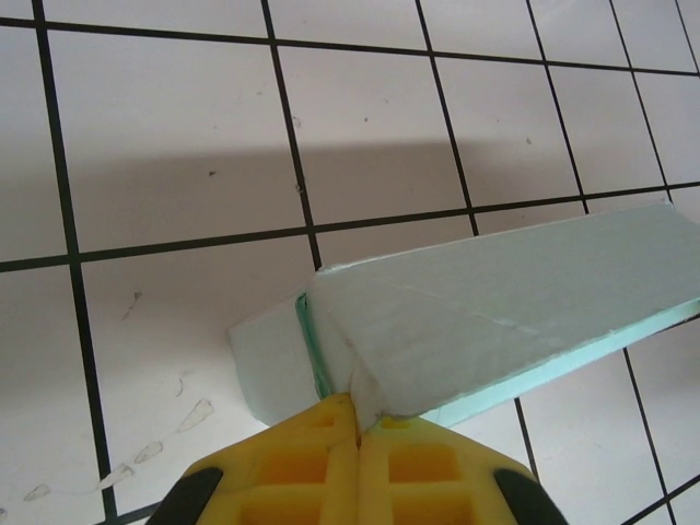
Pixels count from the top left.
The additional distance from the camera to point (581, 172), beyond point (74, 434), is 0.141 m.
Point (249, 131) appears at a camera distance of 0.207 m.
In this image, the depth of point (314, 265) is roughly 0.207 m.
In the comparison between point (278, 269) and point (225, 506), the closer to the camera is point (225, 506).
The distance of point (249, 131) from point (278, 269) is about 0.068 m.
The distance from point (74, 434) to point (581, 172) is 0.324 m.
